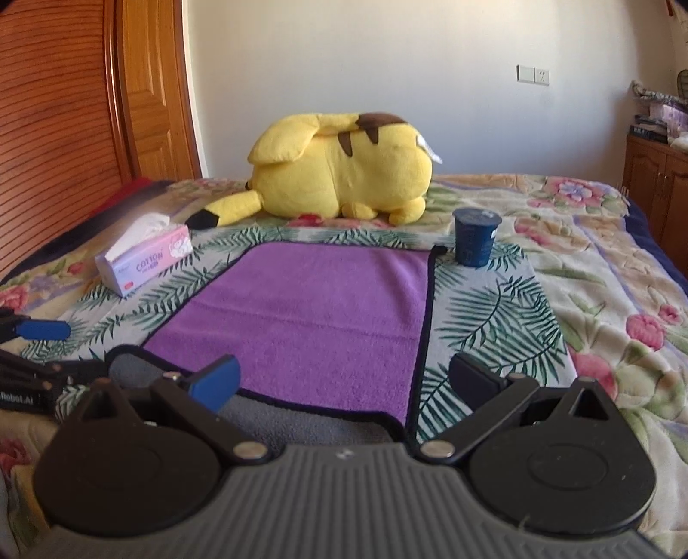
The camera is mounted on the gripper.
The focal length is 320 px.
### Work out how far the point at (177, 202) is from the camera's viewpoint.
It's roughly 0.760 m from the lens.

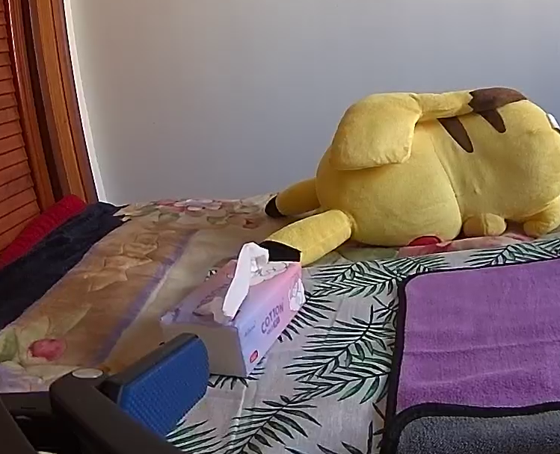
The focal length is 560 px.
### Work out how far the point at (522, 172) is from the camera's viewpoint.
It's roughly 0.724 m from the lens.

